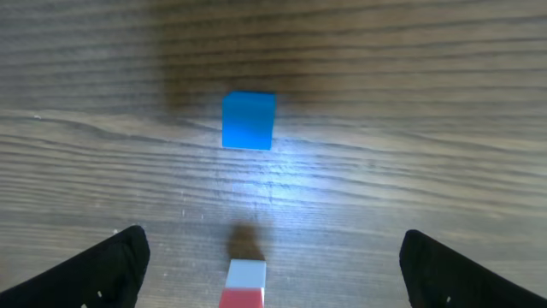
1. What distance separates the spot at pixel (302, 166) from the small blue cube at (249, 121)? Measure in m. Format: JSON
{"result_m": 0.051}
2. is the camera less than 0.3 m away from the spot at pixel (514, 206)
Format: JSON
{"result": true}
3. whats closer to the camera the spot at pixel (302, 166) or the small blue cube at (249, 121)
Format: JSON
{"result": "small blue cube at (249, 121)"}
